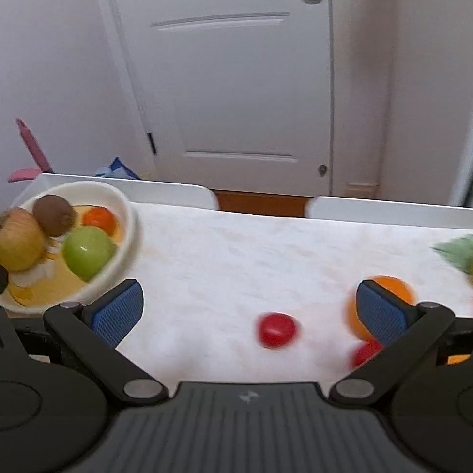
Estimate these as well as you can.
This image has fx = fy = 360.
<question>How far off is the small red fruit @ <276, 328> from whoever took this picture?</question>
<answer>Approximately 0.278 m</answer>
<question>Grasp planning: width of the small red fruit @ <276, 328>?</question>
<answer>Approximately 0.032 m</answer>
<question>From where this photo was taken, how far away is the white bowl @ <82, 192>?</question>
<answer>Approximately 0.440 m</answer>
